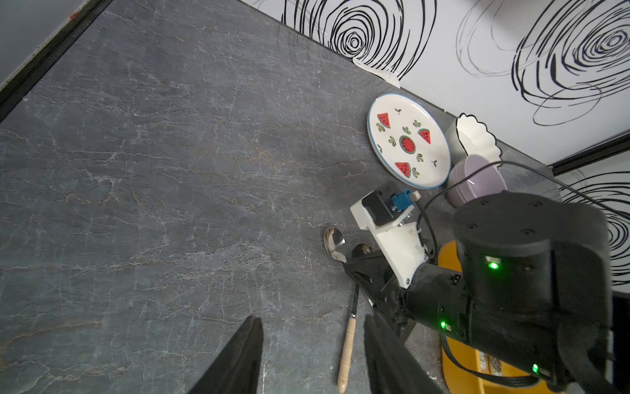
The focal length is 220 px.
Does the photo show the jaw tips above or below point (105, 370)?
Above
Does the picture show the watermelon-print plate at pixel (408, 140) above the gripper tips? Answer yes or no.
Yes
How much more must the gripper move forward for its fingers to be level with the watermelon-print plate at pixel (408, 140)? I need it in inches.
Approximately 15.6 in
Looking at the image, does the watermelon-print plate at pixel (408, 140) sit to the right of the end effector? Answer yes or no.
Yes
